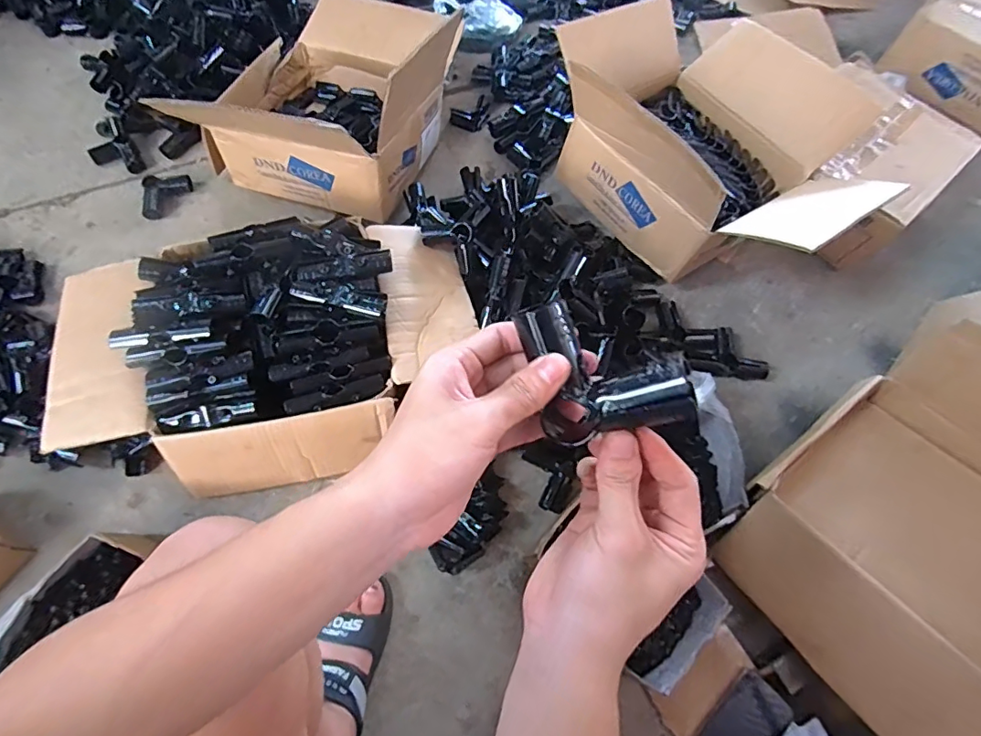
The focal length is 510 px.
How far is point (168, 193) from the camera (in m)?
0.939
